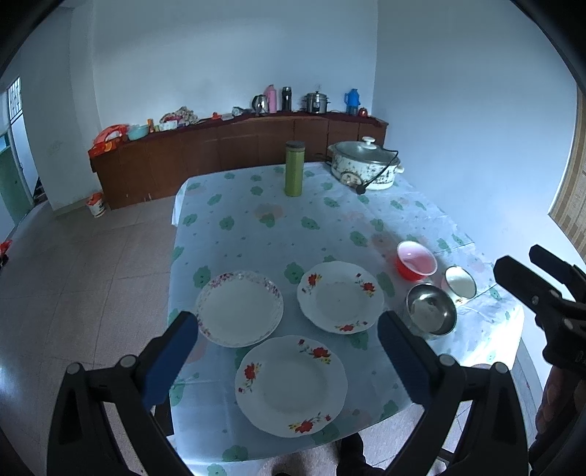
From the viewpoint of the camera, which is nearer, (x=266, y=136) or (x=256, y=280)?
(x=256, y=280)

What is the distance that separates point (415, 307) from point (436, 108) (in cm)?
213.9

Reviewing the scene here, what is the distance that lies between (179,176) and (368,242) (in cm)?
230.5

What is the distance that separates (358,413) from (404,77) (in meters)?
2.842

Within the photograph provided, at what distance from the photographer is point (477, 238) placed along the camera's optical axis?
138.7 centimetres

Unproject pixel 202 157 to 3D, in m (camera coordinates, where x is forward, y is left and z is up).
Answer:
(2.140, 0.902, 1.003)

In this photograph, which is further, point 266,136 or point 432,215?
point 266,136

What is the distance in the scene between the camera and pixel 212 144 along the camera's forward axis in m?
2.079

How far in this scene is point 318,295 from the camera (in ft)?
1.507

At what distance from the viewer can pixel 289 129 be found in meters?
2.155

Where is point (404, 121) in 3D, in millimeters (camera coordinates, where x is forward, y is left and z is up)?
(1943, -1308, 1436)

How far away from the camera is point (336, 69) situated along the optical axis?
79.64 inches

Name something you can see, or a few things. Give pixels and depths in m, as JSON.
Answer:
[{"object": "table", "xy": [256, 219], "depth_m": 0.650}, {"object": "purple-rimmed plate", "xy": [240, 307], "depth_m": 0.431}]

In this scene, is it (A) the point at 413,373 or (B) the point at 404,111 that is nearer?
(A) the point at 413,373

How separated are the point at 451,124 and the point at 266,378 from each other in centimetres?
225.7

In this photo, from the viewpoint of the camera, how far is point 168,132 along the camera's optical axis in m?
1.874

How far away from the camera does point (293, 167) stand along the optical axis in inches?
26.67

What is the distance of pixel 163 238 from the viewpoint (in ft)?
5.929
